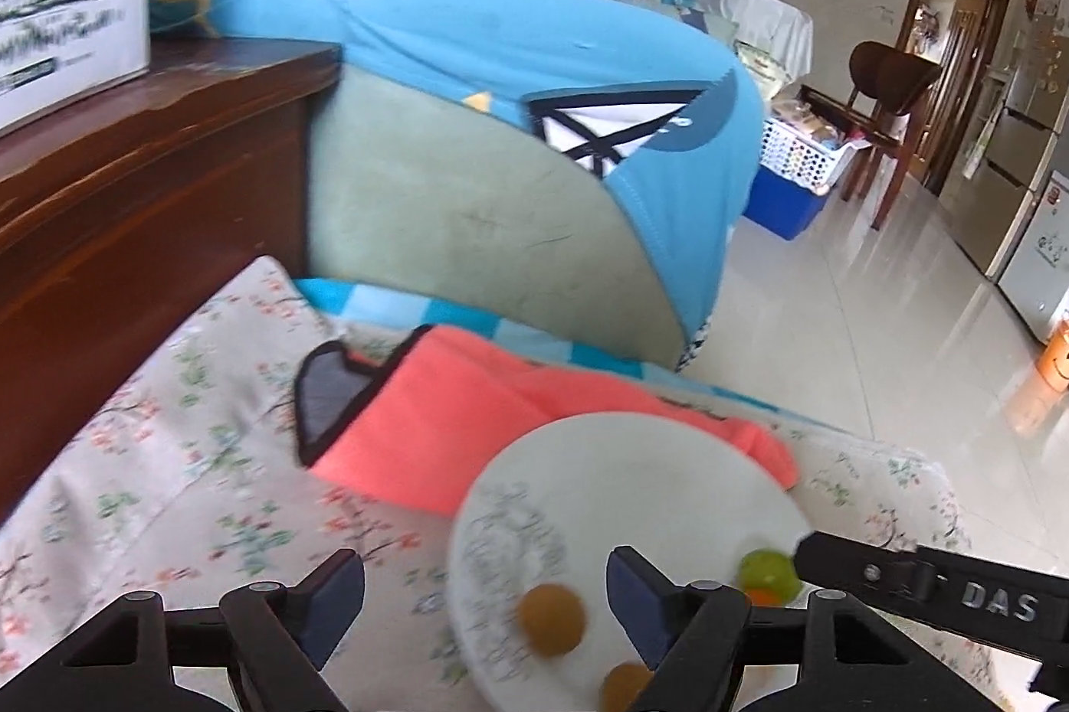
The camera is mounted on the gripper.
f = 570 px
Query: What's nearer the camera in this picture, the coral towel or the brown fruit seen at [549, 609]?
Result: the brown fruit
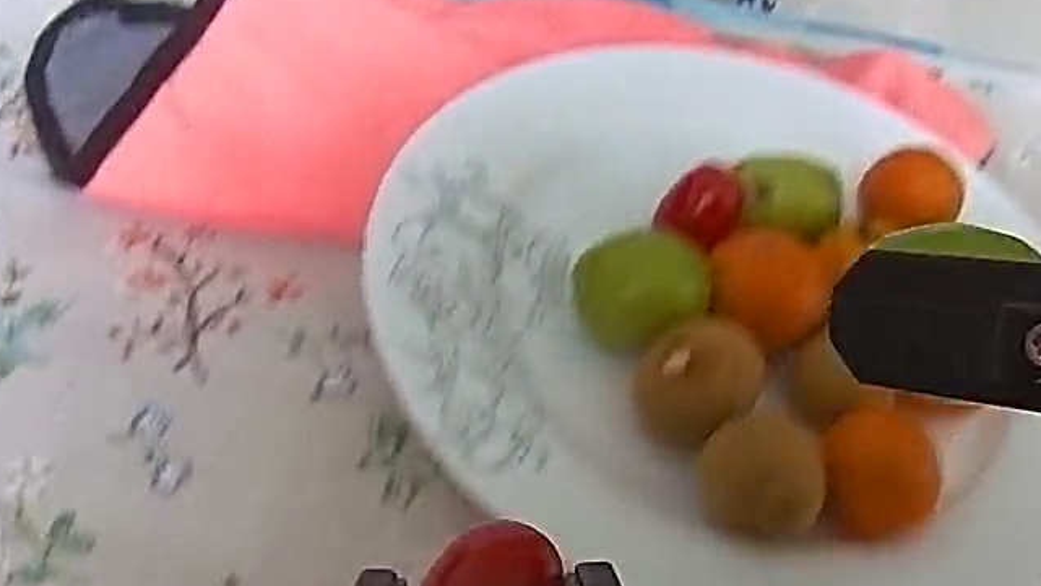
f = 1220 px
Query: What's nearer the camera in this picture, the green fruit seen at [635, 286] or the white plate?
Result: the green fruit
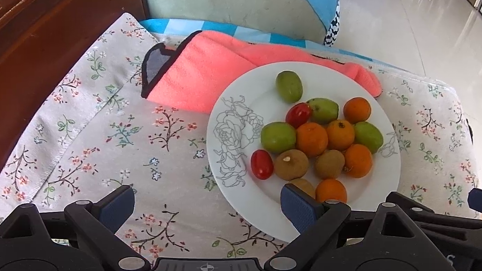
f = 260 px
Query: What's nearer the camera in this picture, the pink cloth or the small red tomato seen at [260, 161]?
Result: the small red tomato
